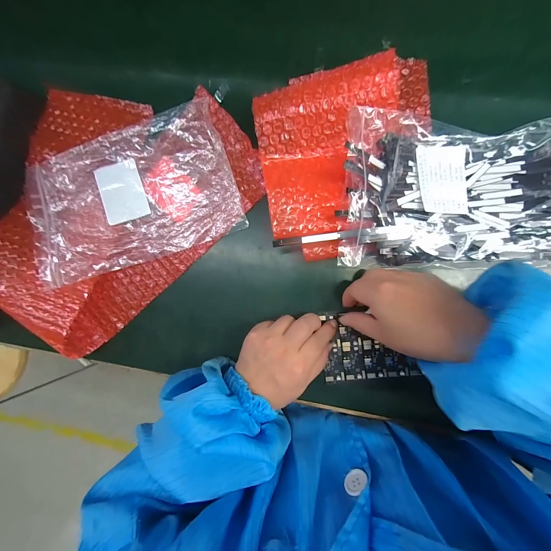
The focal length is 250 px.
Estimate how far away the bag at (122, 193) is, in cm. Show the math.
Edge pixels: (32, 227), (229, 159)
Actual span ~ 24.1 cm
Apparent span = sqrt((229 - 32)**2 + (227 - 159)**2) = 208 px
Distance = focal length * actual span / apparent span = 250 * 24.1 / 208 = 29.0 cm
